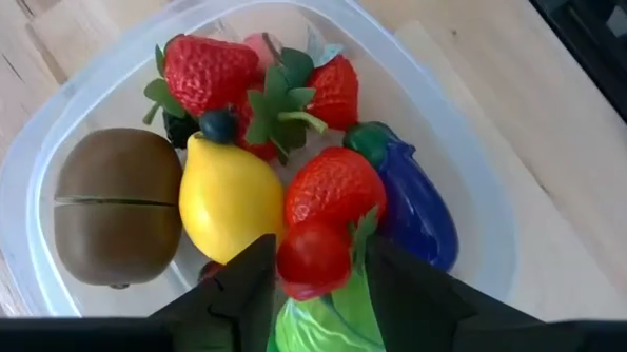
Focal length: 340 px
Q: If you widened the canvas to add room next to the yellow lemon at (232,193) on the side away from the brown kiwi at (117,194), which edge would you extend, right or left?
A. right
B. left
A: A. right
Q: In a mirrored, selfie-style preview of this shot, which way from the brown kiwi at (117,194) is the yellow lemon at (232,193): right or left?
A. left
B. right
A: A. left
